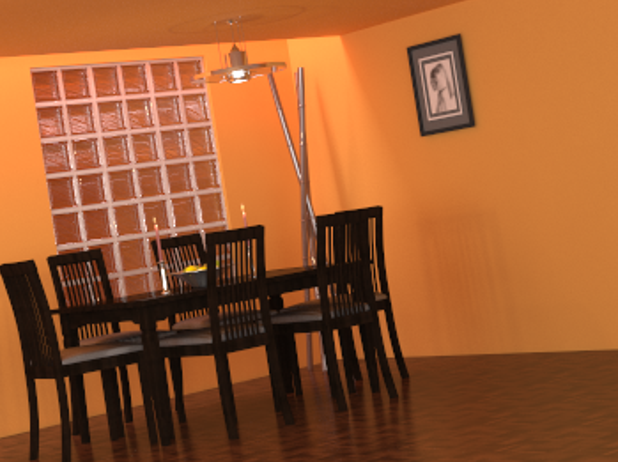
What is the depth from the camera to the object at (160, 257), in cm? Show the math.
Opposite edges: (155, 231), (166, 293)
Actual span parallel to the image plane ≈ 26.0 cm
Span in pixels = √((166 − 155)² + (293 − 231)²) = 63 px
Focal length ≈ 1570 px
Depth = focal length × actual span ÷ span in pixels = 1570 × 26.0 ÷ 63 = 647.9 cm
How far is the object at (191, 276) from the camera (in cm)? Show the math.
Opposite edges: (168, 275), (210, 276)
Actual span parallel to the image plane ≈ 17.9 cm
Span in pixels = √((210 − 168)² + (276 − 275)²) = 42 px
Depth = focal length × actual span ÷ span in pixels = 1570 × 17.9 ÷ 42 = 669.1 cm
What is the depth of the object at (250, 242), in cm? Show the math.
Opposite edges: (241, 204), (258, 277)
Actual span parallel to the image plane ≈ 32.9 cm
Span in pixels = √((258 − 241)² + (277 − 204)²) = 75 px
Depth = focal length × actual span ÷ span in pixels = 1570 × 32.9 ÷ 75 = 688.7 cm
